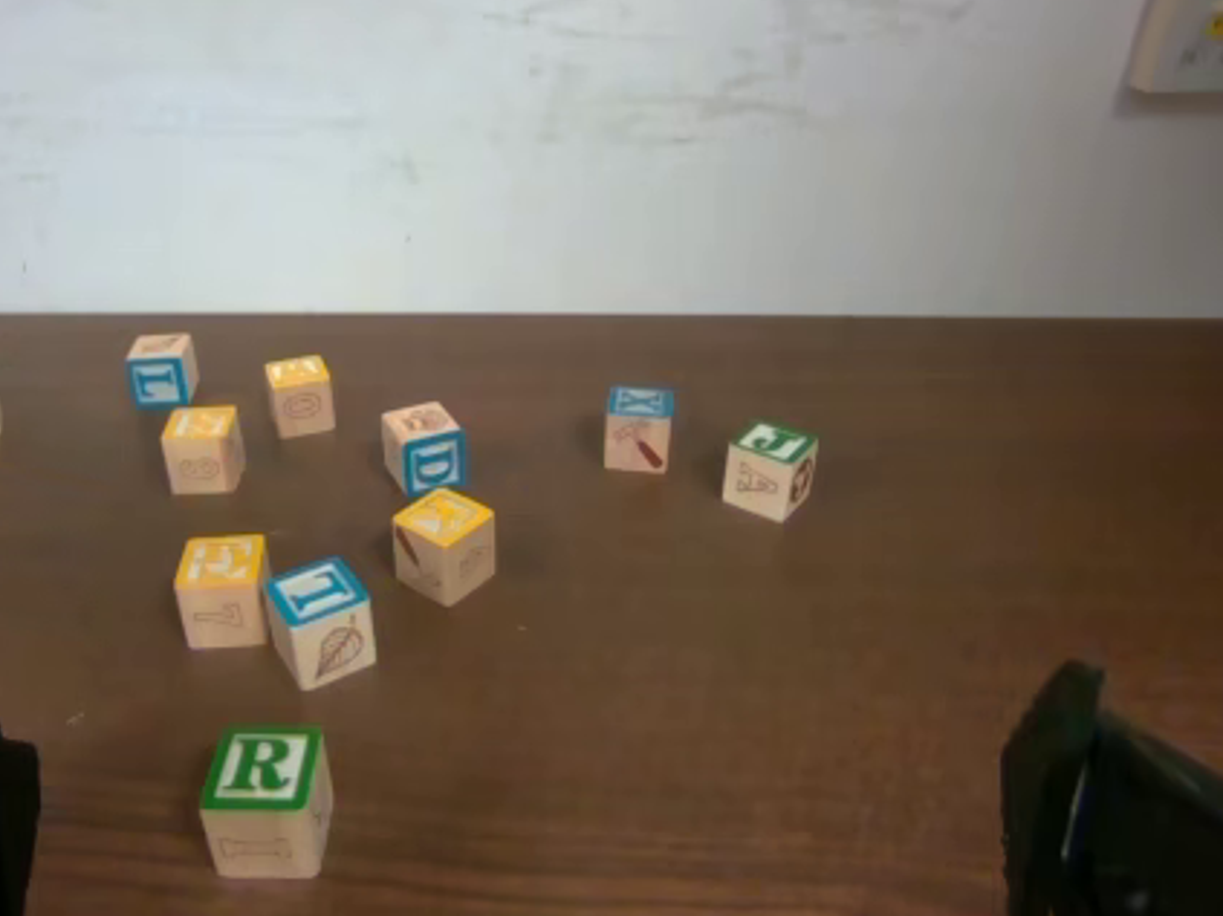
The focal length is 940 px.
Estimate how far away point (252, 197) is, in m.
0.604
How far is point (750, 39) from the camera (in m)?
0.541
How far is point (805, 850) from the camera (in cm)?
27.6
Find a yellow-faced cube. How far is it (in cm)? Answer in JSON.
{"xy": [440, 527], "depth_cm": 37.0}
